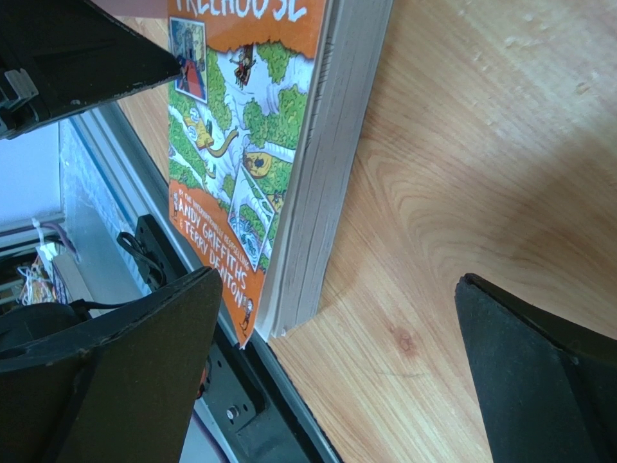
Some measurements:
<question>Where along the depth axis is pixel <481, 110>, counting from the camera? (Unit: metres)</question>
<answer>About 0.138 m.</answer>
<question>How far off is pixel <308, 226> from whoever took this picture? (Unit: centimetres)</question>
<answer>It's about 19.2 cm away.</answer>
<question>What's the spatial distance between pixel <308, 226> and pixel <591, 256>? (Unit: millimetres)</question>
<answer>Close to 113 mm.</answer>
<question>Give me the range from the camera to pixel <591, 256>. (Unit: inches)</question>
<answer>Approximately 4.9 in.</answer>
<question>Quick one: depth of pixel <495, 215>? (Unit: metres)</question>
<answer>I'd say 0.145 m.</answer>
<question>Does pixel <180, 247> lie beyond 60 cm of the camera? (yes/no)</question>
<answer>No</answer>
